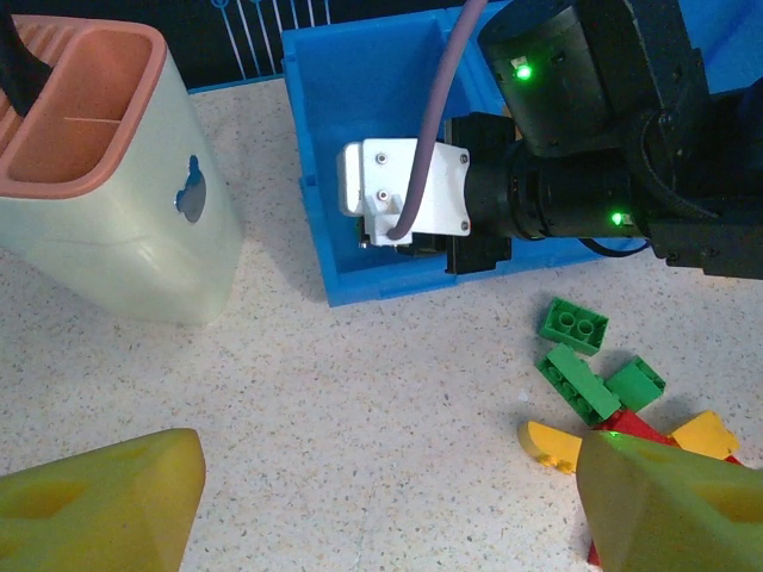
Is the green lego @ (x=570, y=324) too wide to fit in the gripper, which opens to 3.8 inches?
nope
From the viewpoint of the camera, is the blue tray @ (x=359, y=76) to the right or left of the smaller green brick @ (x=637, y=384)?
left
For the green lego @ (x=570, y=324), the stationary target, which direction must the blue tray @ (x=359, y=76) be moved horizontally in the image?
right
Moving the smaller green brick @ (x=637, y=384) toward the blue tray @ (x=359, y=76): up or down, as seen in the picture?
up
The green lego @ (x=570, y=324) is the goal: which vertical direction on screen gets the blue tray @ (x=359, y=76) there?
down
